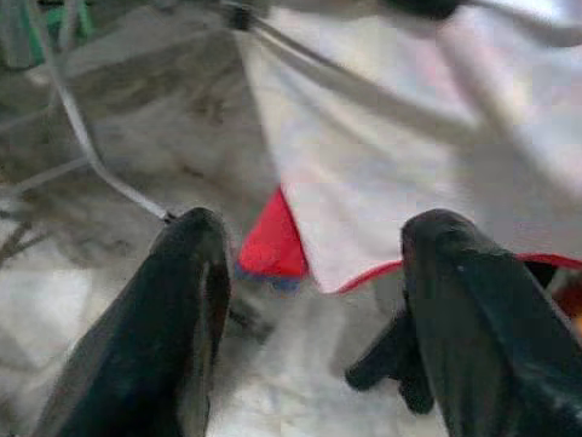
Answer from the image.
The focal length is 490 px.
point [455, 162] vs point [338, 378] farther: point [338, 378]
point [359, 124] distance to camera: 27.9 cm
point [338, 86] observed depth: 26.5 cm
range point [338, 86] to point [404, 104]: 3.7 cm
point [444, 92] depth: 24.5 cm
estimated depth of point [9, 378]: 82.8 cm
